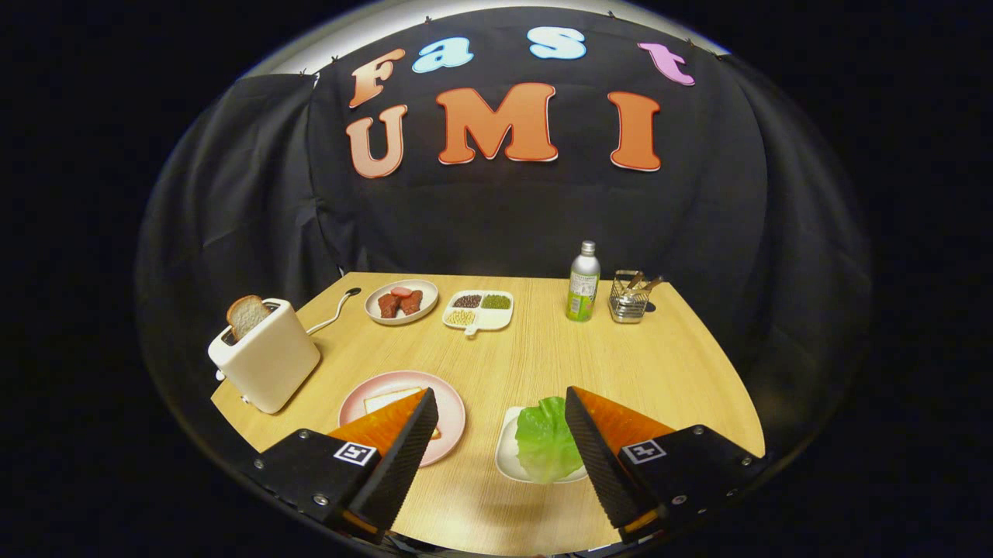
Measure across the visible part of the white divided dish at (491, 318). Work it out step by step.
Physical size ≈ 16.8 cm
Edge pixels: (443, 313), (512, 313)
Size in the image = 512 - 443 = 69 px
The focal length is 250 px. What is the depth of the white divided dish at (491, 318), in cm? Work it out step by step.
Depth = focal length · physical size / size in the image = 250 · 16.8 / 69 = 60.9 cm
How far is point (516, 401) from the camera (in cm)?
37.8
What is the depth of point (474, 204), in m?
0.768
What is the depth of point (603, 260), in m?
0.775
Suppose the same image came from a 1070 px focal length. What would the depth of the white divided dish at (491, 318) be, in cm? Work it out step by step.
Depth = focal length · physical size / size in the image = 1070 · 16.8 / 69 = 260.5 cm
